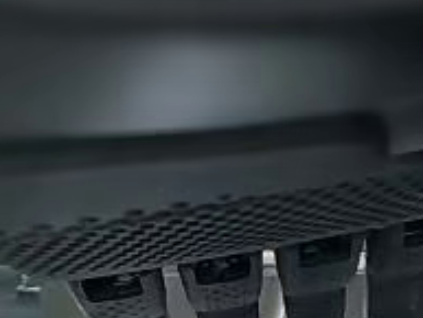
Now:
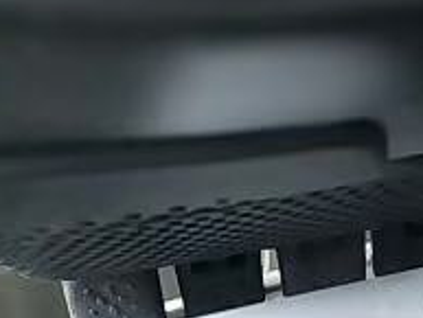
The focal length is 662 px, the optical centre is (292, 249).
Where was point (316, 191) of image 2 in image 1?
on the gripper
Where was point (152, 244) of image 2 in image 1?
on the gripper
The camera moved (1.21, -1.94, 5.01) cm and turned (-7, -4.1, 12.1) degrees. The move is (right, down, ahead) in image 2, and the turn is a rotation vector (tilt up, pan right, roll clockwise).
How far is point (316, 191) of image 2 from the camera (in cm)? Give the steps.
Same point in image 1: it moves with the camera, so can't triangulate
Depth by eye ≈ 6.9 cm
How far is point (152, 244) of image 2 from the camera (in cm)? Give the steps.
Same point in image 1: it moves with the camera, so can't triangulate
Depth by eye ≈ 8.2 cm
